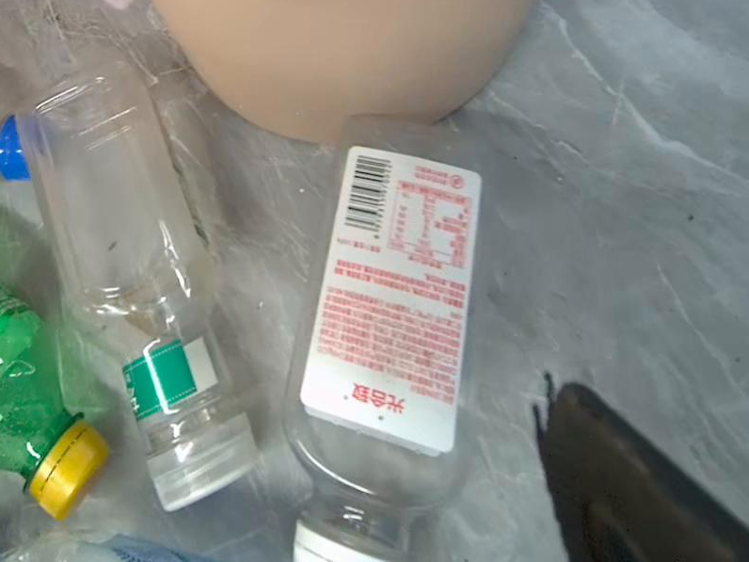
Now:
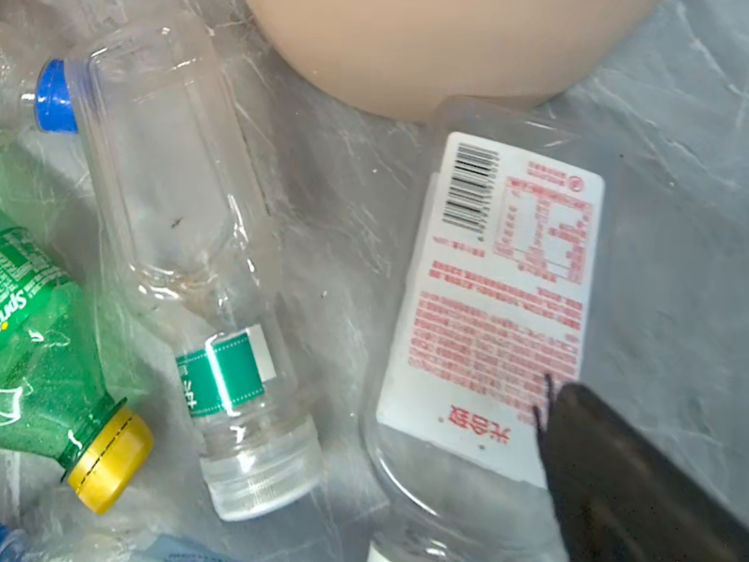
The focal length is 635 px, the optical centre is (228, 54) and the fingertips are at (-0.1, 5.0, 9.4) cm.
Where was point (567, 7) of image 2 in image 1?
[426, 28]
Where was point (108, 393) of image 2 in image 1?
[67, 411]
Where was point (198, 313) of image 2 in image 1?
[143, 329]
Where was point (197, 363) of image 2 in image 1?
[138, 370]
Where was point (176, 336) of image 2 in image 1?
[124, 351]
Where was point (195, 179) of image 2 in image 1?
[131, 208]
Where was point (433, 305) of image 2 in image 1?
[337, 298]
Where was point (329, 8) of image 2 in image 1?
[224, 48]
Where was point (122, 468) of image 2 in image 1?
[77, 473]
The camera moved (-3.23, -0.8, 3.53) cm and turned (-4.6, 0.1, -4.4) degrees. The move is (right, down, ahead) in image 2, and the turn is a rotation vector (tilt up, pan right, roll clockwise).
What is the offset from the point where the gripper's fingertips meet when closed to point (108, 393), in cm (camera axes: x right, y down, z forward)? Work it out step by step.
Same point in image 1: (67, 411)
Lens distortion: small
Without the rotation = (67, 411) rotated by (4.6, -0.1, 4.4) degrees = (48, 334)
Shift in x = 48 - 108 = -60 px
Pixels from centre = 48 - 228 = -180 px
Depth = (focal length × move right - pixels from centre × move ahead) / shift = (635 × (-3.23) - (-180) × 3.53) / (-60) = (-2051.05 - (-635.4)) / (-60) = -1415.65 / (-60) = 23.6 cm
Right of the camera ≈ -4.5 cm
Down from the camera ≈ 11.8 cm
Offset = (right, down, depth) - fingertips = (-4.5, 11.8, 23.6) - (-0.1, 5.0, 9.4) = (-4.4, 6.8, 14.2) cm
Between the fingers? no
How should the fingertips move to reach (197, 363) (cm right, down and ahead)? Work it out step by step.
Same point in image 1: (138, 370)
Lens distortion: small
Without the rotation = (138, 370) rotated by (4.6, -0.1, 4.4) degrees = (119, 301)
Shift in x = 119 - 197 = -78 px
Pixels from centre = 119 - 228 = -109 px
Depth = (focal length × move right - pixels from centre × move ahead) / shift = (635 × (-3.23) - (-109) × 3.53) / (-78) = (-2051.05 - (-384.77)) / (-78) = -1666.28 / (-78) = 21.4 cm
Right of the camera ≈ -1.0 cm
Down from the camera ≈ 9.7 cm
Offset = (right, down, depth) - fingertips = (-1.0, 9.7, 21.4) - (-0.1, 5.0, 9.4) = (-0.9, 4.7, 12.0) cm
Between the fingers? no
